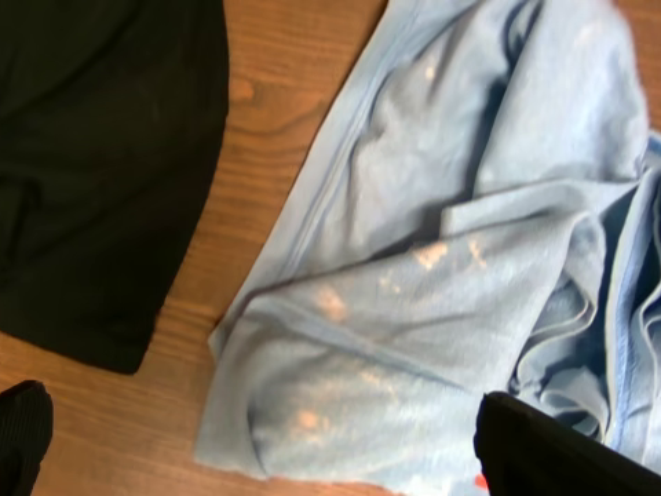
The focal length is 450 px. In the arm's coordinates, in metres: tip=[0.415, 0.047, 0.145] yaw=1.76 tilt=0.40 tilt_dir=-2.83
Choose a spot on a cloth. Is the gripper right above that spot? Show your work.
Cloth: pixel (478, 263)
Where the gripper would land: (278, 301)
Offset right in the image ≈ 0.089 m
Offset up in the image ≈ 0.022 m
Image right, in the arm's axes = (cos(yaw), sin(yaw)) = (cos(1.76), sin(1.76)) = (-0.188, 0.982)
Image up, in the arm's axes = (-sin(yaw), cos(yaw)) = (-0.982, -0.188)
Move = offset right × image right + offset up × image up = 0.089 × (-0.188, 0.982) + 0.022 × (-0.982, -0.188) = (-0.038, 0.083) m
Target = tip + move = (0.415, 0.047) + (-0.038, 0.083) = (0.377, 0.130) m
Length of the move = √((-0.038)² + 0.083²) = 0.091 m
Lined up (within 0.02 m)? 0.091 ≥ 0.02, so no
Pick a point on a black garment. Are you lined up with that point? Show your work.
Black garment: pixel (25, 112)
Where the gripper would land: (278, 301)
Offset right in the image ≈ -0.134 m
Offset up in the image ≈ 0.096 m
Image right, in the arm's axes = (cos(yaw), sin(yaw)) = (cos(1.76), sin(1.76)) = (-0.188, 0.982)
Image up, in the arm's axes = (-sin(yaw), cos(yaw)) = (-0.982, -0.188)
Move = offset right × image right + offset up × image up = -0.134 × (-0.188, 0.982) + 0.096 × (-0.982, -0.188) = (-0.069, -0.150) m
Target = tip + move = (0.415, 0.047) + (-0.069, -0.150) = (0.346, -0.103) m
Length of the move = √((-0.069)² + (-0.150)²) = 0.165 m
Lined up (within 0.02 m)? 0.165 ≥ 0.02, so no
